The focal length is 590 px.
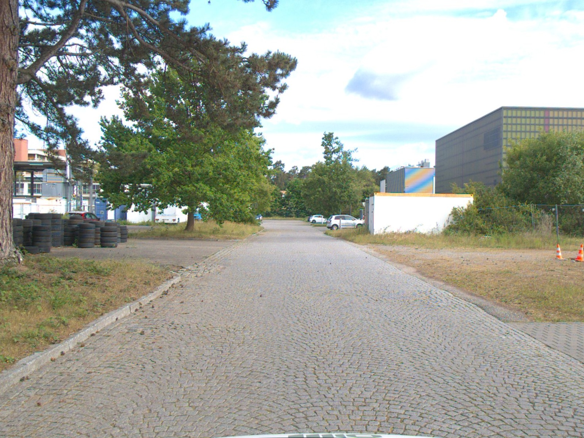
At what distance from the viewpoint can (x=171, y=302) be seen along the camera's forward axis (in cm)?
1052

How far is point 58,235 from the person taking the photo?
78.2ft

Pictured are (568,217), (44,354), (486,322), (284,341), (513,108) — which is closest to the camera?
(44,354)

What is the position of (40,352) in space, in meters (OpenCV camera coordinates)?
(-2.67, 1.35, 6.31)

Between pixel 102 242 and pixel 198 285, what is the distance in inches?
604

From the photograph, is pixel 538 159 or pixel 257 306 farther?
pixel 538 159

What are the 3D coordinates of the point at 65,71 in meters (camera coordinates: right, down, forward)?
(-7.21, -4.48, 18.86)

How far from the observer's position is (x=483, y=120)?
54.8 meters

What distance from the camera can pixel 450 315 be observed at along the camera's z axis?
30.0 ft

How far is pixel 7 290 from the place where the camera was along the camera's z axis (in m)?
9.25

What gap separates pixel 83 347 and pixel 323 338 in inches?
113

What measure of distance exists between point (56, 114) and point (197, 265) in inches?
224

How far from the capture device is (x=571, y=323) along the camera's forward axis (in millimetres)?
8626

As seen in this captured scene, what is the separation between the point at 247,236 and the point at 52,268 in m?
28.3

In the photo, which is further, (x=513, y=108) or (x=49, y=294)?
(x=513, y=108)

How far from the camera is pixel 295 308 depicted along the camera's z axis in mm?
9704

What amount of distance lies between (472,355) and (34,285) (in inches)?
269

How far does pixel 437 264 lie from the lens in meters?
18.6

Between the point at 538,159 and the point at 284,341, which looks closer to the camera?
the point at 284,341

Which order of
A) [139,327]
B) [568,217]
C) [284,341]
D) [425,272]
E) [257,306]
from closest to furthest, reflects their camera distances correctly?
[284,341], [139,327], [257,306], [425,272], [568,217]

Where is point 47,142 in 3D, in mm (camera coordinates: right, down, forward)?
(-6415, -1925, 15579)

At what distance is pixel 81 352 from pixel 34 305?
199cm

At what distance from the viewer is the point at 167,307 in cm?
983
